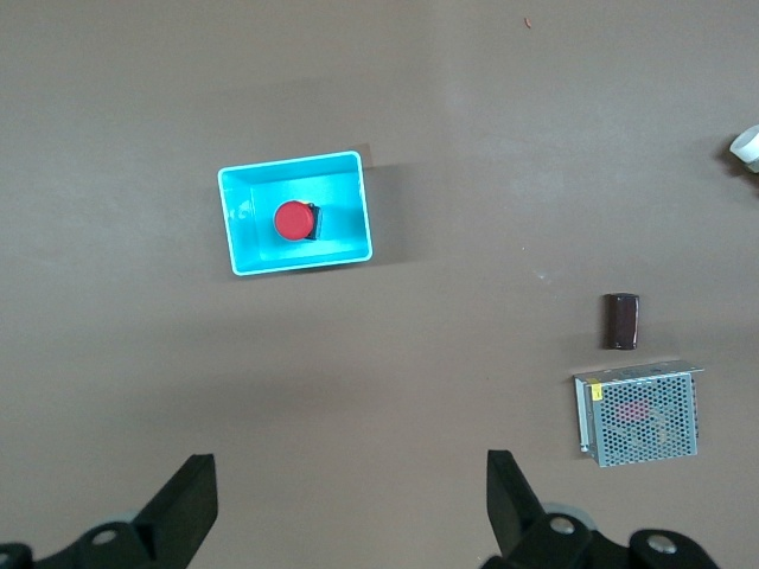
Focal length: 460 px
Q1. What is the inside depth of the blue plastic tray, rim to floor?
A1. Roughly 7.1 cm.

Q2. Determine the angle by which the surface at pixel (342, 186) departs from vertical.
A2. Roughly 86 deg.

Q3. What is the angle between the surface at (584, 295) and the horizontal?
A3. Roughly 0 deg.

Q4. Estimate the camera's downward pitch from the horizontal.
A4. Roughly 83 deg.

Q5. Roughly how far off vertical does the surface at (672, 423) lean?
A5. Roughly 89 deg.

